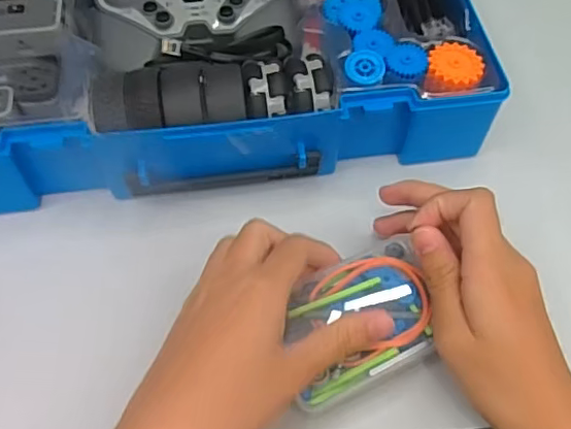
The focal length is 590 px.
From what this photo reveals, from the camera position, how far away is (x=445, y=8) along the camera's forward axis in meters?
0.40

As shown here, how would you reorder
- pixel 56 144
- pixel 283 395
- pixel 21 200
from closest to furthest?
pixel 283 395 → pixel 56 144 → pixel 21 200

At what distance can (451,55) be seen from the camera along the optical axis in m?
0.36

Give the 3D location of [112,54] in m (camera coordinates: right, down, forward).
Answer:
(-0.115, -0.107, 0.393)

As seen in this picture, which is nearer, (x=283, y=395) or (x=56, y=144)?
(x=283, y=395)

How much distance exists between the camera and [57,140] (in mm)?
337

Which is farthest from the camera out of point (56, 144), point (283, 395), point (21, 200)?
point (21, 200)

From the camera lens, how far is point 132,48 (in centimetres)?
39.4

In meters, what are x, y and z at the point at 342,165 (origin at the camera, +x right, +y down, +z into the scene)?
(0.040, -0.034, 0.402)

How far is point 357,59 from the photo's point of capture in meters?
0.36

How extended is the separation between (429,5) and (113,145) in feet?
0.78

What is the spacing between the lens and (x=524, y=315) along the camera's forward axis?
27.9 cm

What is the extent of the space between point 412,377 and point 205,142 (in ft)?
0.59

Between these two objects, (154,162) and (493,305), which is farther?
(154,162)

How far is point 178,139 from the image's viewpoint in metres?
0.34

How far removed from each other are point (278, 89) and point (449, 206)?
0.13m

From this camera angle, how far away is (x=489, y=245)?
281 mm

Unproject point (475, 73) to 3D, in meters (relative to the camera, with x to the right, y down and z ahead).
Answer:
(0.118, -0.087, 0.355)

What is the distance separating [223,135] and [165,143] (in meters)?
0.03

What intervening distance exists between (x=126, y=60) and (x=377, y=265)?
21.3cm

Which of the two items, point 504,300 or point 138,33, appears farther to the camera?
point 138,33

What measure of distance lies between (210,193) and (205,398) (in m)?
0.17

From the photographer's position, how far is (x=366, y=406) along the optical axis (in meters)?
0.32
